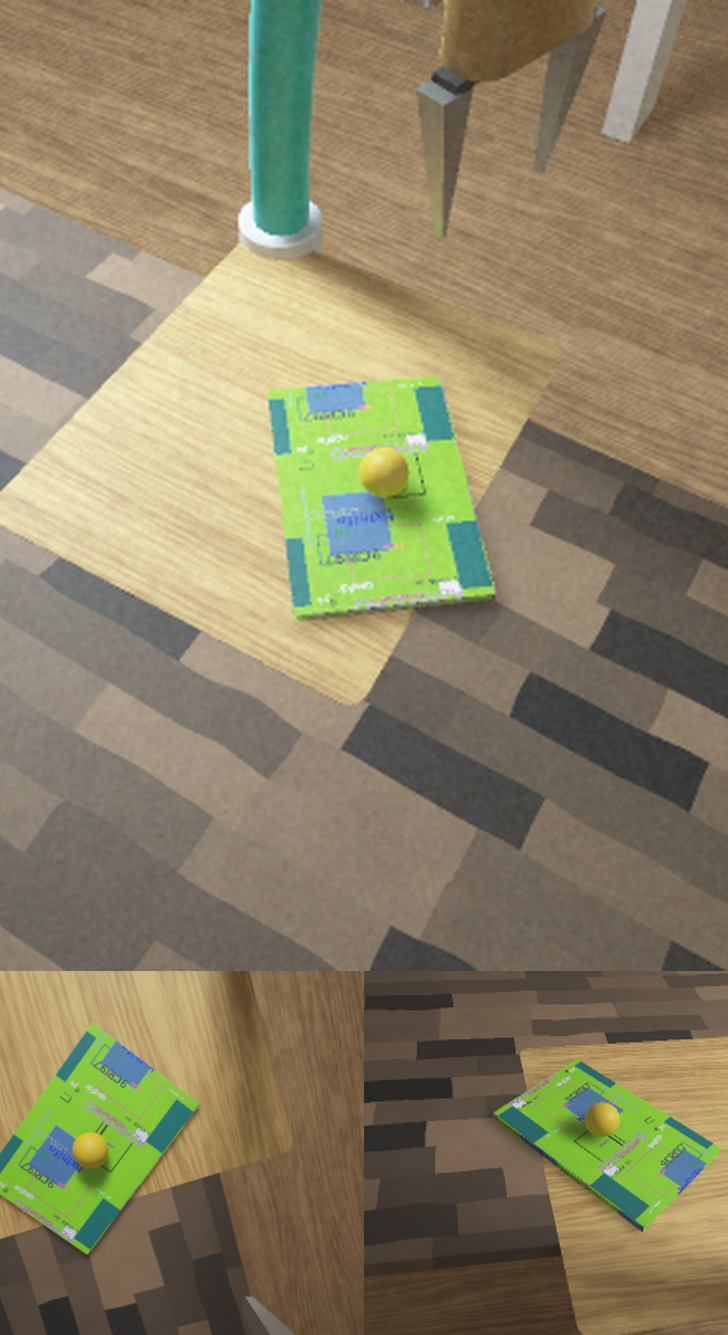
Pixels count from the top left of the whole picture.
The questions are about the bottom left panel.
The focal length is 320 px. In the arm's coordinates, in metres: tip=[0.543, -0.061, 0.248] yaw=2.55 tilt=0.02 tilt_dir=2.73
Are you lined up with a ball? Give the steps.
Ball: pixel (90, 1150)
Spot straight below the gripper: (129, 1170)
Error right in the image: about -0.044 m
Error up in the image: about 0.031 m
Image right, in the arm's axes = (cos(yaw), sin(yaw)) = (cos(2.55), sin(2.55)) = (-0.830, 0.558)
Image up, in the arm's axes = (-sin(yaw), cos(yaw)) = (-0.558, -0.830)
Move = error right * image right + error up * image up = -0.044 * (-0.830, 0.558) + 0.031 * (-0.558, -0.830) = (0.019, -0.050) m
Goal = tip + move = (0.543, -0.061) + (0.019, -0.050) = (0.562, -0.111) m
Length of the move = sqrt(0.019^2 + (-0.050)^2) = 0.053 m
Lined up (within 0.02 m)? 0.053 >= 0.02, so no
